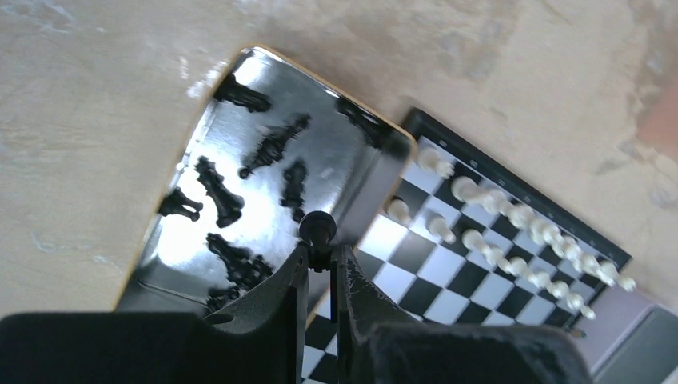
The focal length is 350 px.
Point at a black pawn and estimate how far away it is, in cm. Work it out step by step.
Position in the image: (175, 200)
Edge pixels: (162, 200), (202, 207)
Span in pixels = sqrt((202 - 162)^2 + (207 - 200)^2) = 41 px
Real span ≈ 2.5 cm
Depth = focal length * real span / span in pixels = 350 * 2.5 / 41 = 21.3 cm
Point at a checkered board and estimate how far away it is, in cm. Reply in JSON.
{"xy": [436, 276], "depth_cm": 28.7}
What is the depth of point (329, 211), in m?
0.26
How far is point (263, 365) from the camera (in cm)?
5.0
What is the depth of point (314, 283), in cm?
25.3
